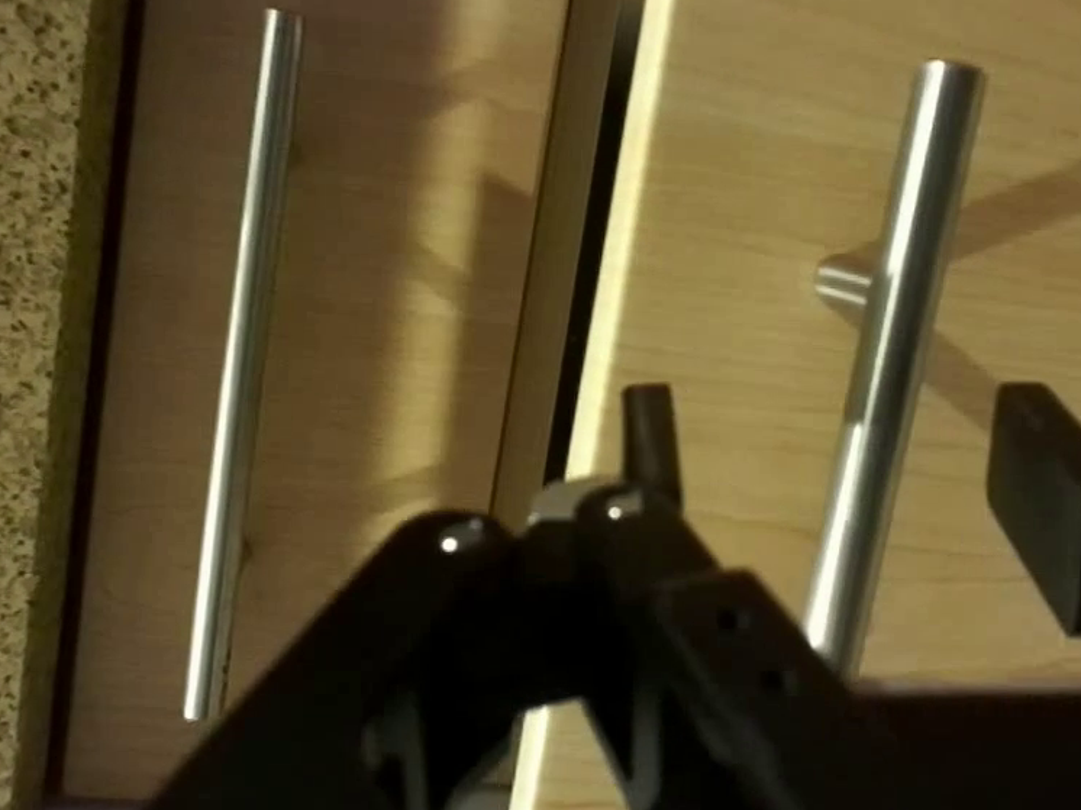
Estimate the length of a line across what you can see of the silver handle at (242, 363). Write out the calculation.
Physical size ≈ 20.6 cm
Edge pixels: (199, 720), (286, 13)
Size in pixels = √((286 − 199)² + (720 − 13)²) = 712 px
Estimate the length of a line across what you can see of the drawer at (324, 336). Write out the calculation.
Physical size ≈ 12.2 cm
Edge pixels: (108, 311), (511, 359)
Size in pixels = √((511 − 108)² + (359 − 311)²) = 406 px
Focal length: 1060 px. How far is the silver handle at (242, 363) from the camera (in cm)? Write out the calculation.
Distance = focal length × physical size ÷ size in pixels = 1060 × 20.6 ÷ 712 = 30.7 cm
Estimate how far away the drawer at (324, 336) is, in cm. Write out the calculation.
Distance = focal length × physical size ÷ size in pixels = 1060 × 12.2 ÷ 406 = 31.9 cm
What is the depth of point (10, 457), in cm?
29.2
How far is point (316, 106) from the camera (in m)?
0.322
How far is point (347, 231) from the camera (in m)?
0.331
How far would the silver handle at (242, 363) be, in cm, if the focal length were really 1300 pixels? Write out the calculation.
Distance = focal length × physical size ÷ size in pixels = 1300 × 20.6 ÷ 712 = 37.6 cm
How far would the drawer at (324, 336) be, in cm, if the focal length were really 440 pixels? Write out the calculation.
Distance = focal length × physical size ÷ size in pixels = 440 × 12.2 ÷ 406 = 13.2 cm
